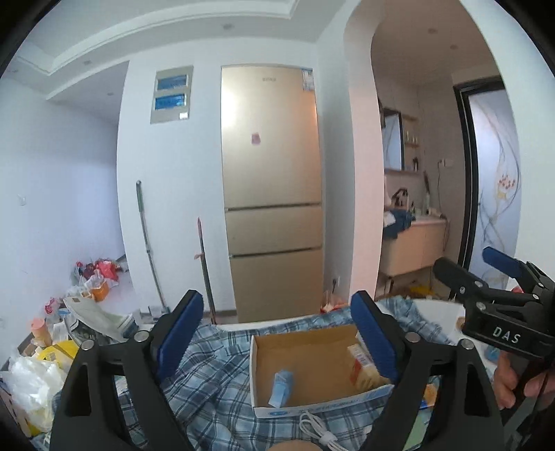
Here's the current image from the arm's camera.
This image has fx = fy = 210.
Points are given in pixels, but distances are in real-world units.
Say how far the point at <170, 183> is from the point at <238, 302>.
~1000 mm
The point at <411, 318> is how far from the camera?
~432 mm
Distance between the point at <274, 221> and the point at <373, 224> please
~687 mm
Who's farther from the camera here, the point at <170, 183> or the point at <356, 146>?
The point at <170, 183>
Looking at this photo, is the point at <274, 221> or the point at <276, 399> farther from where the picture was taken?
The point at <274, 221>
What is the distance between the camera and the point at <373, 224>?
~1325 mm
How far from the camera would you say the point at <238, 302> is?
~1178 mm
